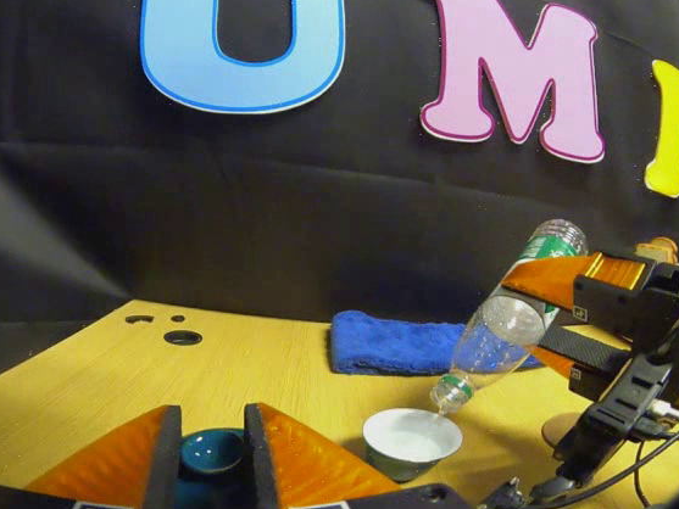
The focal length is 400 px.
How far apart are pixel (42, 139) and pixel (517, 240) in real space, point to point (centimeters)? Roughly is fine. -> 77
In this picture, how far from the camera is pixel (222, 211) (centimeters)? Roughly is fine. -> 53
How much is the distance from pixel (61, 334) to pixel (135, 52) (centimeters)? Roughly is fine. -> 56
Work out how far pixel (196, 340) is from the camera's viewpoint. Use centimeters. Roughly is fine. -> 51
How far does pixel (135, 52) lie from the point of view of this shot (centimeters)? Roughly is fine. -> 42
